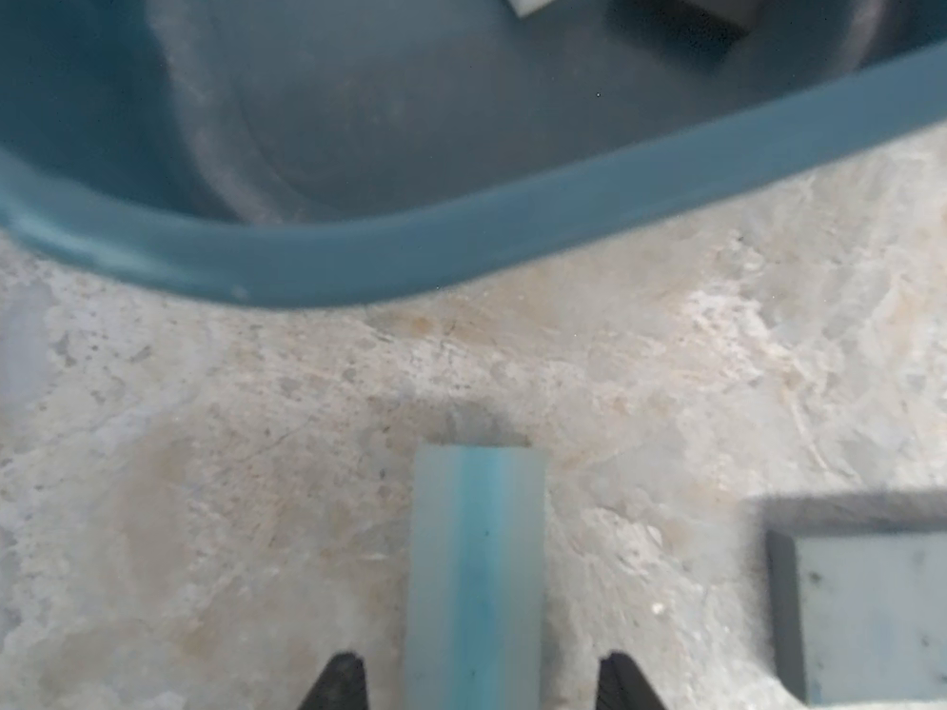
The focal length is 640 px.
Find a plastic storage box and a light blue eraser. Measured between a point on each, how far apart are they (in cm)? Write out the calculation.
Plastic storage box: pixel (272, 113), depth ≈ 11.4 cm
Light blue eraser: pixel (475, 518), depth ≈ 9.8 cm
Offset across the image ≈ 7.2 cm
Depth offset = 11.4 - 9.8 = 1.6 cm
Distance = √(offset across the image² + depth offset²) = √(7.2² + 1.6²) = 7.4 cm
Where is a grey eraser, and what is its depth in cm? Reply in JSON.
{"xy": [907, 613], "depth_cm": 10.3}
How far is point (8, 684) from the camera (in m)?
0.105
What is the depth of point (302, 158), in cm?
11.3
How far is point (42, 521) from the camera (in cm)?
10.8
